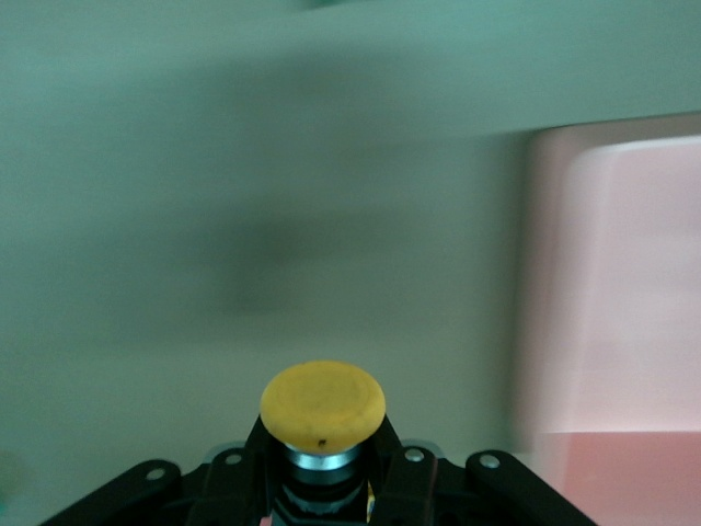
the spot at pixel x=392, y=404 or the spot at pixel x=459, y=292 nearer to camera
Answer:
spot at pixel x=459, y=292
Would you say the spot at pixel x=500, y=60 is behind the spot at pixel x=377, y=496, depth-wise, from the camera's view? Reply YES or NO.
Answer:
YES
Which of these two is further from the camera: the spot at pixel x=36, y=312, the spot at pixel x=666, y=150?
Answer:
spot at pixel x=36, y=312
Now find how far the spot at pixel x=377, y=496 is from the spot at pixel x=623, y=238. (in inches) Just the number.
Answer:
12.8
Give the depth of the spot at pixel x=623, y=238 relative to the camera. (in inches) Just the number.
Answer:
13.0
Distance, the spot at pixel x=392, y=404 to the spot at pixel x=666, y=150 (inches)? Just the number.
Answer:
12.6
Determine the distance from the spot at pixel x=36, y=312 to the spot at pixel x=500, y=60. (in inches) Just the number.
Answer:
18.8
